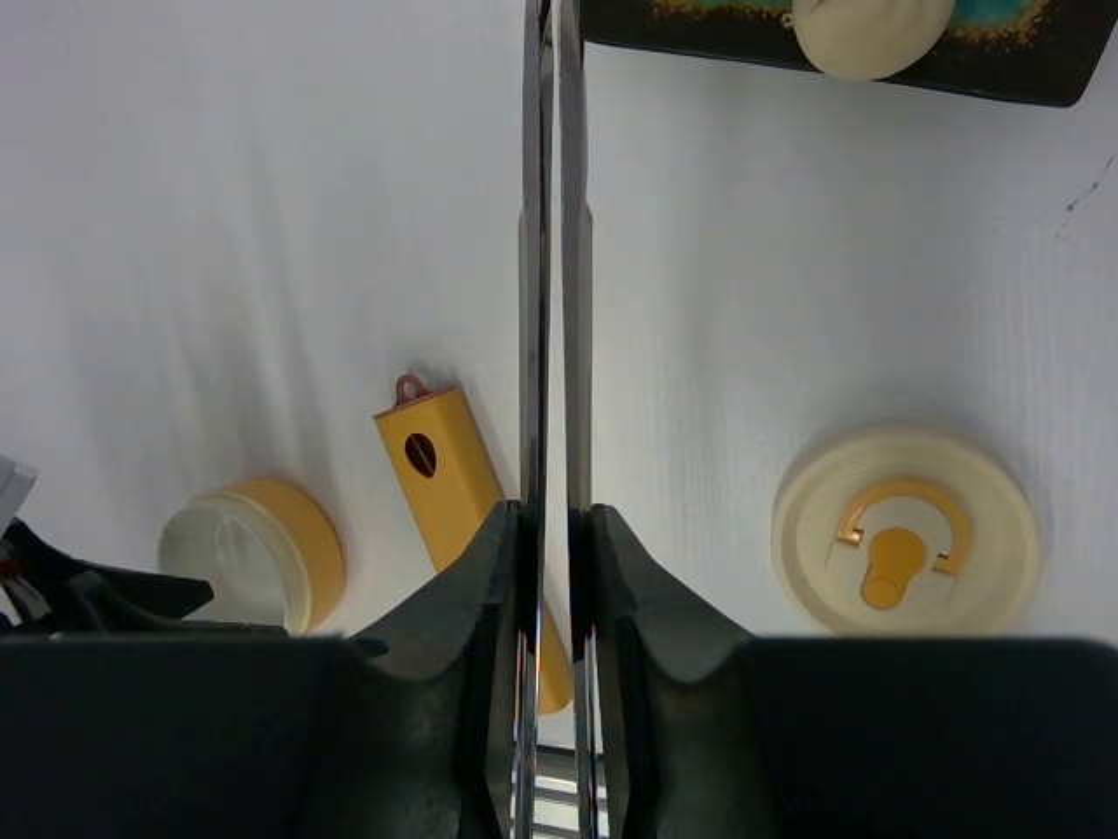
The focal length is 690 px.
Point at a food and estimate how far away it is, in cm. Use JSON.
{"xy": [856, 39], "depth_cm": 25.5}
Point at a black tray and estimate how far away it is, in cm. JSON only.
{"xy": [1015, 51], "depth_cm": 26.1}
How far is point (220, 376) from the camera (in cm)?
46.4
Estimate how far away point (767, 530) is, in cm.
35.8
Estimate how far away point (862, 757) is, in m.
0.031
